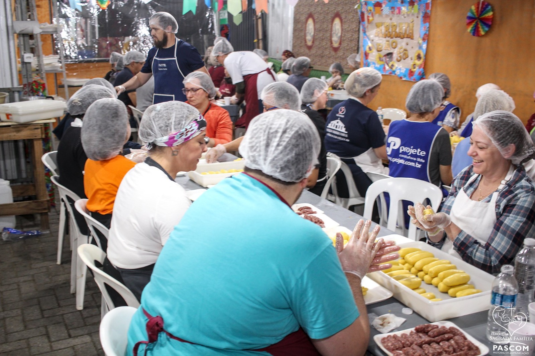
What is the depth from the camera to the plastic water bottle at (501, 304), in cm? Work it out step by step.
Edge pixels: (507, 264), (497, 343)
True size across the view ~ 30.0 cm
Apparent size = sqrt((507 - 497)**2 + (343 - 264)**2) = 80 px
Focal length ~ 470 px
Depth = focal length * true size / apparent size = 470 * 30.0 / 80 = 176.2 cm
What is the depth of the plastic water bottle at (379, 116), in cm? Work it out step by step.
Edge pixels: (378, 107), (382, 125)
True size across the view ~ 27.2 cm
Apparent size = sqrt((382 - 378)**2 + (125 - 107)**2) = 18 px
Depth = focal length * true size / apparent size = 470 * 27.2 / 18 = 710.2 cm
